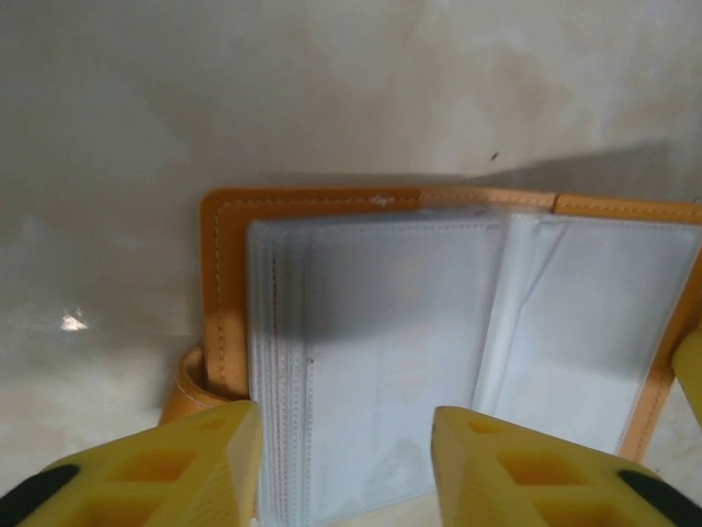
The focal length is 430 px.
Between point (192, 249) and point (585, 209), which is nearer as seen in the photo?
point (192, 249)

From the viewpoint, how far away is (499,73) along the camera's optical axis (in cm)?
11.8

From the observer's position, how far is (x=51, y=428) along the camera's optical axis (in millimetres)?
107

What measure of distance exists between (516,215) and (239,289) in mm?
80

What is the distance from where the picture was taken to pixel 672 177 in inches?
6.25

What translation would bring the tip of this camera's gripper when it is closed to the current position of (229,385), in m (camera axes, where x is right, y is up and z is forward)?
(-0.031, 0.003, 0.020)

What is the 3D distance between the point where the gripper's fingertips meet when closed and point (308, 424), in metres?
0.033

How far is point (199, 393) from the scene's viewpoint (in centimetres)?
10.6

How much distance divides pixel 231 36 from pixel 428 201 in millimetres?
63

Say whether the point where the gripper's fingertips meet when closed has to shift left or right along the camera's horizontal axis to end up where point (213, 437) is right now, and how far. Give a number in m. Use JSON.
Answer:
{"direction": "left", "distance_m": 0.023}

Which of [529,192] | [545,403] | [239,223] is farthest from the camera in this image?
[545,403]

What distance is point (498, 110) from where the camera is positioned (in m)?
0.122

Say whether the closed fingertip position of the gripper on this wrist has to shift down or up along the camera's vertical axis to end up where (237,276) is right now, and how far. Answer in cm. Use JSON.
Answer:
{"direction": "up", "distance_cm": 3.2}

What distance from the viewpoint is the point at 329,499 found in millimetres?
136

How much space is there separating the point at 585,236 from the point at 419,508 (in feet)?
0.400

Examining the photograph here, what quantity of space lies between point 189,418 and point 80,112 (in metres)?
0.065

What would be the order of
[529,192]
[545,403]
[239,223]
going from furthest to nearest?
[545,403]
[529,192]
[239,223]

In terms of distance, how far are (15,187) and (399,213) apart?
87mm

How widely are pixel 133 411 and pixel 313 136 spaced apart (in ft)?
0.279

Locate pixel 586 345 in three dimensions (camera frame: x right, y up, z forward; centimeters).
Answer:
(8.2, -2.6, 14.4)

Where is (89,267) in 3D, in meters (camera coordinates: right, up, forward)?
(-0.058, 0.000, 0.097)

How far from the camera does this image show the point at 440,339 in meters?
0.130

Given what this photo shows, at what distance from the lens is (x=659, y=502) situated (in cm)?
5.7

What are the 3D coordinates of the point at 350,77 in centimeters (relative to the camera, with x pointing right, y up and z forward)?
(0.2, 4.6, 10.4)

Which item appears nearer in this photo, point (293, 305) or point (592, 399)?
point (293, 305)

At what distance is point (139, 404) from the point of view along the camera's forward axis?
0.371 ft
